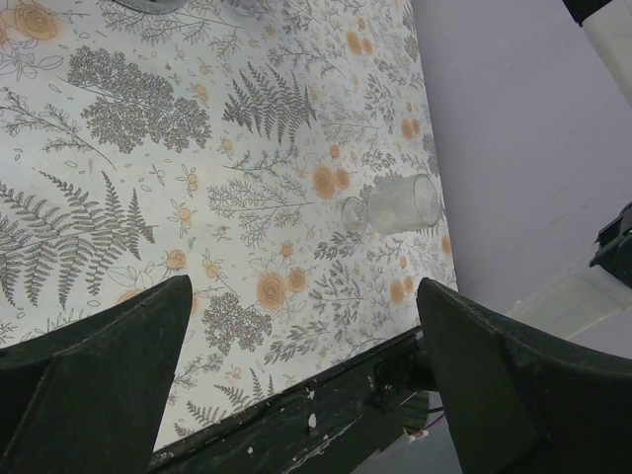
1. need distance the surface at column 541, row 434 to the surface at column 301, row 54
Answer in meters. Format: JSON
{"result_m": 0.532}
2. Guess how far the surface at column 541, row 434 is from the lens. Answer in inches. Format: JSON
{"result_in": 2.8}
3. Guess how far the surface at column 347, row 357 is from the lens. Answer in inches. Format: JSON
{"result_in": 19.9}
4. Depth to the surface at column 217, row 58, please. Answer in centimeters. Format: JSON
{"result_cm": 41.4}
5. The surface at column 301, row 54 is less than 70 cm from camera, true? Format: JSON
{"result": true}
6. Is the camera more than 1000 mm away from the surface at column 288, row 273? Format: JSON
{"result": false}
